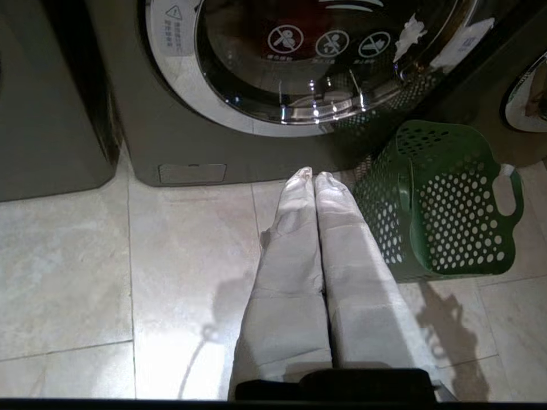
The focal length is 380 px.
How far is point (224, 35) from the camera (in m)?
0.545
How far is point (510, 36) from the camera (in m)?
0.667
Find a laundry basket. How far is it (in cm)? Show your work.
Pixel: (424, 194)
Edges: (433, 122), (443, 278)
Size in the image = √((443 - 433)² + (278 - 122)²) = 156 px
True size ≈ 41.5 cm
Depth = focal length · true size / size in the image = 380 · 41.5 / 156 = 101.1 cm
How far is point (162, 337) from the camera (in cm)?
88.7
